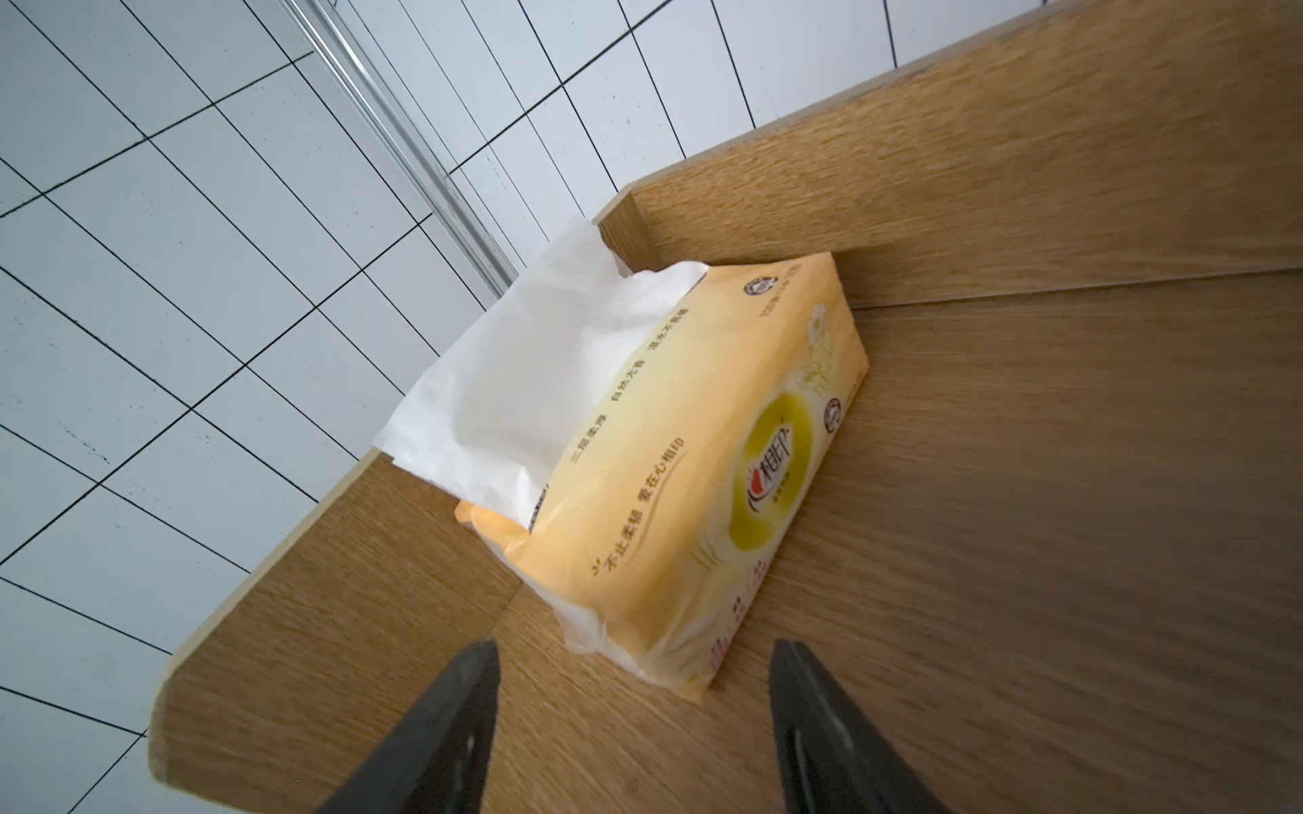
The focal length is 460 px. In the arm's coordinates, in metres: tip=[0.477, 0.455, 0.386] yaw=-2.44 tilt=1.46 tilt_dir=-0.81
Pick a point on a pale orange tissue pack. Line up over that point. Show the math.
Pale orange tissue pack: at (706, 459)
Spot straight below the gripper: (716, 745)
Offset right in the picture: about 0.024 m (as if seen from straight overhead; perspective puts the point's pixel left of the landing spot)
Offset up in the picture: about 0.040 m
Picture right, in the arm's axes = (cos(yaw), sin(yaw)) = (cos(-2.44), sin(-2.44)) = (-0.764, -0.645)
Picture up, in the arm's axes = (-sin(yaw), cos(yaw)) = (0.645, -0.764)
Move = offset right * picture right + offset up * picture up = 0.024 * (-0.764, -0.645) + 0.040 * (0.645, -0.764) = (0.007, -0.046) m
Goal = tip + move = (0.477, 0.455) + (0.007, -0.046) = (0.484, 0.409) m
Distance to move = sqrt(0.007^2 + (-0.046)^2) = 0.047 m
Lined up before the move (within 0.02 m)? 0.047 >= 0.02, so no
